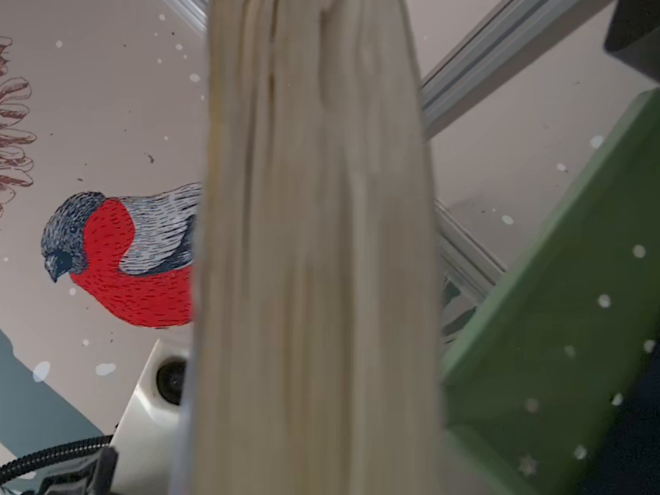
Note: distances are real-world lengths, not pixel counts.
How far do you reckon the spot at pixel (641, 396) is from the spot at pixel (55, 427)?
Close to 54.6 cm.
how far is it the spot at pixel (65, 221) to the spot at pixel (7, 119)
Close to 14.3 cm.
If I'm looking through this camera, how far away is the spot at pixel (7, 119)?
Close to 60.0 cm.
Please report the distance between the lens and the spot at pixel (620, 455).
Somewhere near 25.0 cm.
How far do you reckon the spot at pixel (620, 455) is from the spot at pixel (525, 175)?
Around 42.7 cm.
